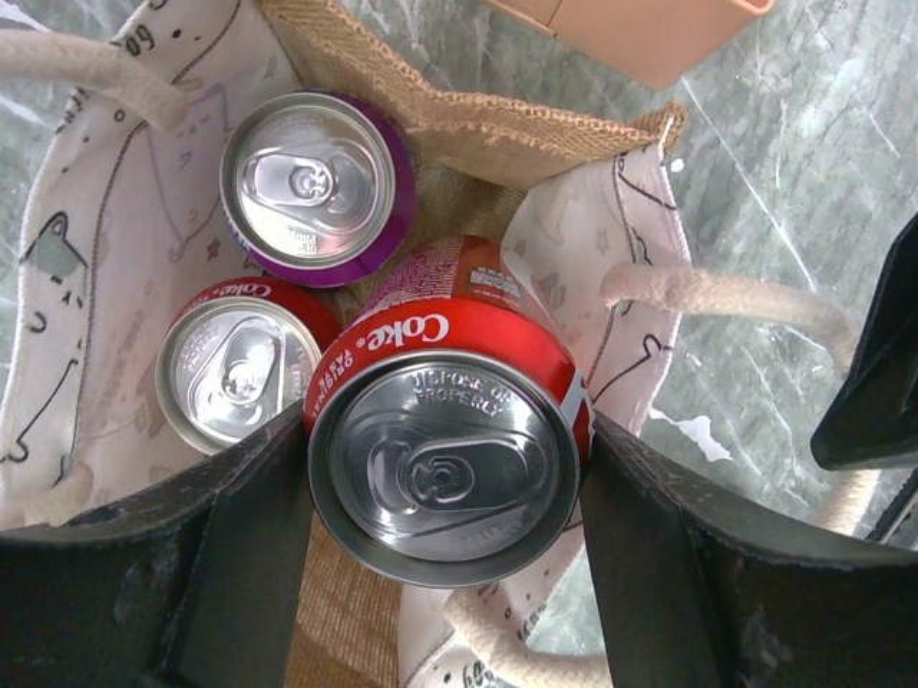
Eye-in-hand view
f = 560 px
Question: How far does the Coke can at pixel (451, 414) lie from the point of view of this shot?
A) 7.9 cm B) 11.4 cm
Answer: B

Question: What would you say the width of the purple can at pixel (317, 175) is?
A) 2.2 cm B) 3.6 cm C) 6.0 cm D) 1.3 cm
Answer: C

